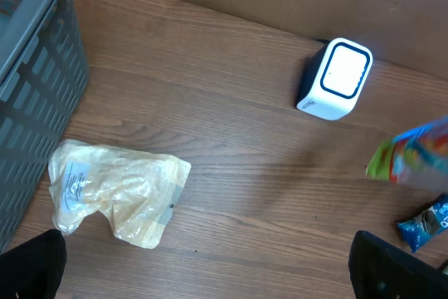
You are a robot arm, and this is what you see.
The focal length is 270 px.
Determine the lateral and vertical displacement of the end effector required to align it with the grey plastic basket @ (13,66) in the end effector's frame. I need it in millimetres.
left by 136 mm, then up by 42 mm
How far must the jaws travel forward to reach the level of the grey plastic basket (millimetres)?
127 mm
